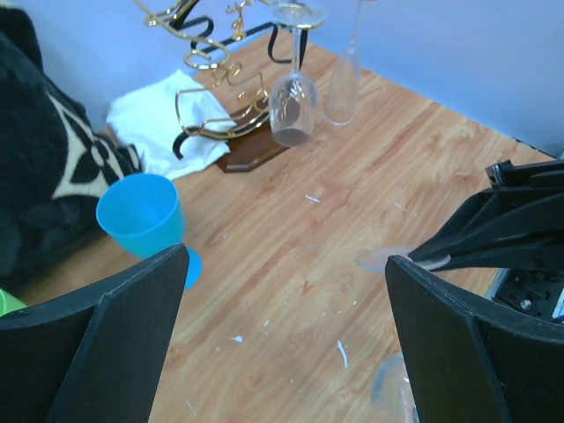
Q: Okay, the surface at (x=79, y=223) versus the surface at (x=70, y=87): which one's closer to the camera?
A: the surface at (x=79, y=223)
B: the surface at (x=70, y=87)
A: A
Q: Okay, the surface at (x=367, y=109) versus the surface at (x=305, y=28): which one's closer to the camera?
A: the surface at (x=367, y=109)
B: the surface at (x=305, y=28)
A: B
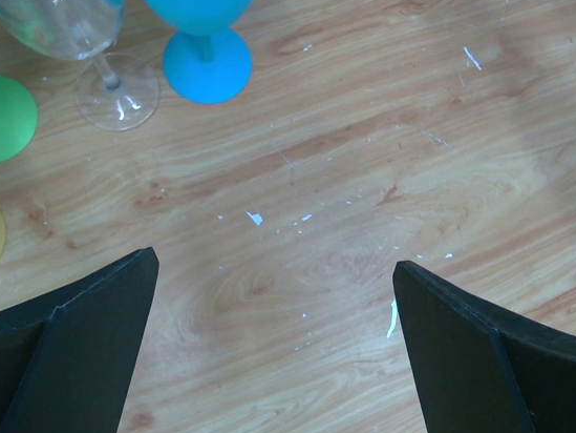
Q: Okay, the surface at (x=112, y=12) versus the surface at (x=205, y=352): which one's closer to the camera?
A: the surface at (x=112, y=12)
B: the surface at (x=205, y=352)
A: A
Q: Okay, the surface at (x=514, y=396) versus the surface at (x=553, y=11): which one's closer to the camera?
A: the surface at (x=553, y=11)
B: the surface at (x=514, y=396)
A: B
